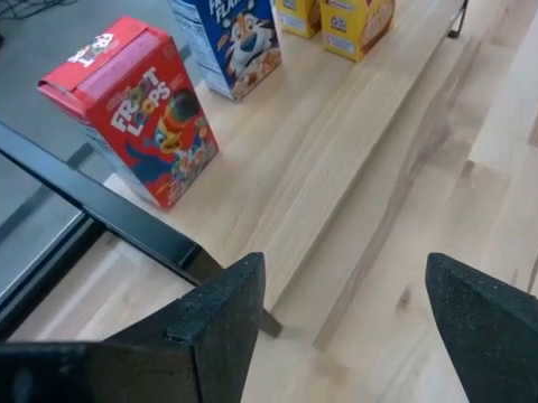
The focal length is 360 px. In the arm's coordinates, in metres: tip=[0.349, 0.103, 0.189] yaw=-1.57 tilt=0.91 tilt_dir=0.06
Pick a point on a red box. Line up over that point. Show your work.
Red box: at (120, 87)
Spot straight below the gripper: (349, 367)
Gap right in the image: about -0.125 m
Gap up in the image: about 0.127 m
Image right, in the arm's axes = (cos(yaw), sin(yaw)) = (cos(-1.57), sin(-1.57)) = (0.001, -1.000)
Image up, in the arm's axes = (-sin(yaw), cos(yaw)) = (1.000, 0.001)
Move = gap right * image right + gap up * image up = -0.125 * (0.001, -1.000) + 0.127 * (1.000, 0.001) = (0.127, 0.125) m
Target = tip + move = (0.349, 0.103) + (0.127, 0.125) = (0.476, 0.228) m
Length of the move = sqrt(0.127^2 + 0.125^2) = 0.178 m
Lined up before the move (within 0.02 m)? 0.178 >= 0.02, so no
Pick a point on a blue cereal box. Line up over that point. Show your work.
Blue cereal box: at (226, 26)
Spot straight below the gripper: (349, 367)
Gap right in the image: about -0.087 m
Gap up in the image: about 0.240 m
Image right, in the arm's axes = (cos(yaw), sin(yaw)) = (cos(-1.57), sin(-1.57)) = (0.001, -1.000)
Image up, in the arm's axes = (-sin(yaw), cos(yaw)) = (1.000, 0.001)
Move = gap right * image right + gap up * image up = -0.087 * (0.001, -1.000) + 0.240 * (1.000, 0.001) = (0.240, 0.087) m
Target = tip + move = (0.349, 0.103) + (0.240, 0.087) = (0.589, 0.190) m
Length of the move = sqrt(0.240^2 + 0.087^2) = 0.255 m
Lined up before the move (within 0.02 m)? 0.255 >= 0.02, so no
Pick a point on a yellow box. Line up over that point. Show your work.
Yellow box: at (356, 20)
Spot straight below the gripper: (349, 367)
Gap right in the image: about 0.022 m
Gap up in the image: about 0.272 m
Image right, in the arm's axes = (cos(yaw), sin(yaw)) = (cos(-1.57), sin(-1.57)) = (0.001, -1.000)
Image up, in the arm's axes = (-sin(yaw), cos(yaw)) = (1.000, 0.001)
Move = gap right * image right + gap up * image up = 0.022 * (0.001, -1.000) + 0.272 * (1.000, 0.001) = (0.272, -0.022) m
Target = tip + move = (0.349, 0.103) + (0.272, -0.022) = (0.621, 0.081) m
Length of the move = sqrt(0.272^2 + (-0.022)^2) = 0.273 m
Lined up before the move (within 0.02 m)? 0.273 >= 0.02, so no
